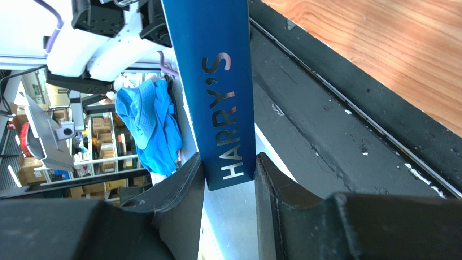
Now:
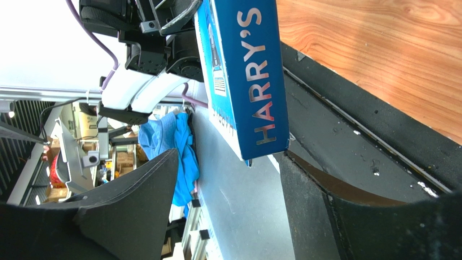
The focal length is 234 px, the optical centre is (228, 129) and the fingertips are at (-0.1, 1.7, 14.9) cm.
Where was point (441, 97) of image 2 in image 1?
[438, 81]
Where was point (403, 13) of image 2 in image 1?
out of view
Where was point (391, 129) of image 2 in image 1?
[382, 109]
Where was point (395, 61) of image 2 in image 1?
[394, 40]
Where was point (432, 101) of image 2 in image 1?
[428, 85]
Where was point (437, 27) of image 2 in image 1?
[444, 4]
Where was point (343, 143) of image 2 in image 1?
[333, 121]
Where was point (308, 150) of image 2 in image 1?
[297, 126]
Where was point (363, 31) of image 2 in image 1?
[363, 2]
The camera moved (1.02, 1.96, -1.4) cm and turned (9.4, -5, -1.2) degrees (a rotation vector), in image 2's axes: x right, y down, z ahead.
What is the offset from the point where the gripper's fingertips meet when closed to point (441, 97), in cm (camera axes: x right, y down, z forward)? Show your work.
Match in image 1: (438, 81)
Lens distortion: small
Corrected for the turn = (438, 81) rotated by (-9.4, 5, 1.2) degrees = (474, 122)
Disparity in x = 474 - 441 = 33 px
Pixels from centre = 474 - 228 = 246 px
Depth = (focal length · move right - pixels from centre · move ahead) / disparity = (234 · 1.02 - 246 · (-1.4)) / 33 = (238.68 - (-344.4)) / 33 = 583.08 / 33 = 17.7 cm
Right of the camera ≈ 16.4 cm
Down from the camera ≈ -2.5 cm
From the fingertips = (right, down, depth) - fingertips = (16.4, -2.5, 17.7) - (-0.1, 1.7, 14.9) = (16.5, -4.2, 2.8) cm
Is that point where the fingertips would close? no
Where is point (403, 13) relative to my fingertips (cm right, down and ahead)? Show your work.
Match in image 1: out of view, so can't triangulate
Depth by eye ≈ 20.1 cm
Right of the camera ≈ 15.3 cm
Down from the camera ≈ -10.1 cm
From the fingertips = (right, down, depth) - fingertips = (15.3, -10.1, 20.1) - (-0.1, 1.7, 14.9) = (15.4, -11.8, 5.2) cm
Is that point where the fingertips would close? no
